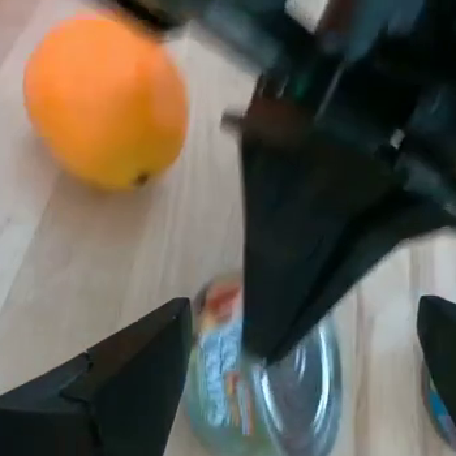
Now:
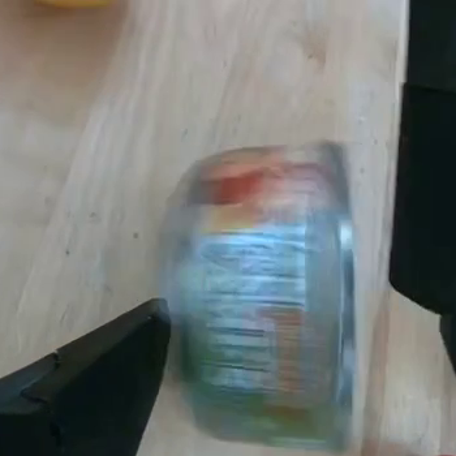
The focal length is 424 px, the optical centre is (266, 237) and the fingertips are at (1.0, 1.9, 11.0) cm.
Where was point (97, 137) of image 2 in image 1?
[141, 271]
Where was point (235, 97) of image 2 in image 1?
[235, 229]
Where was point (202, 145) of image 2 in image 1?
[215, 266]
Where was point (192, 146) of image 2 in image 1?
[207, 267]
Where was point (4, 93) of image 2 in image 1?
[79, 252]
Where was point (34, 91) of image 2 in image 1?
[97, 249]
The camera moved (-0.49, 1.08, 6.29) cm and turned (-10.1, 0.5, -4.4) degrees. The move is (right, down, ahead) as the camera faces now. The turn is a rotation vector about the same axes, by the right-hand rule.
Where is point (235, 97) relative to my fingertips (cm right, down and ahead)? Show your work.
Same point in image 1: (235, 229)
Lens distortion: small
Without the rotation = (235, 229) rotated by (10.1, -0.5, 4.4) degrees = (234, 151)
Shift in y = 151 - 97 = 54 px
Pixels from centre = 151 - 237 = -86 px
Depth = (focal length × move down - pixels from centre × move ahead) / shift = (424 × 1.08 - (-86) × 6.29) / 54 = (457.92 - (-540.94)) / 54 = 998.86 / 54 = 18.5 cm
Right of the camera = (x - centre x) × depth / focal length = (235 - 266) × 18.5 / 424 = -1.4 cm
Down from the camera = (y - centre y) × depth / focal length = (97 - 237) × 18.5 / 424 = -6.1 cm
From the fingertips = (right, down, depth) - fingertips = (-1.4, -6.1, 18.5) - (1.0, 1.9, 11.0) = (-2.4, -8.0, 7.5) cm
Between the fingers? no
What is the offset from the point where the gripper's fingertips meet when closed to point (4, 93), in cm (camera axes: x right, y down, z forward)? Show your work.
Same point in image 1: (79, 252)
Lens distortion: small
Without the rotation = (79, 252) rotated by (10.1, -0.5, 4.4) degrees = (74, 162)
Shift in x = 74 - 4 = 70 px
Pixels from centre = 74 - 266 = -192 px
Depth = (focal length × move right - pixels from centre × move ahead) / shift = (424 × (-0.49) - (-192) × 6.29) / 70 = (-207.76 - (-1207.68)) / 70 = 999.92 / 70 = 14.3 cm
Right of the camera ≈ -9.0 cm
Down from the camera ≈ -5.0 cm
From the fingertips = (right, down, depth) - fingertips = (-9.0, -5.0, 14.3) - (1.0, 1.9, 11.0) = (-10.0, -6.9, 3.3) cm
Between the fingers? no
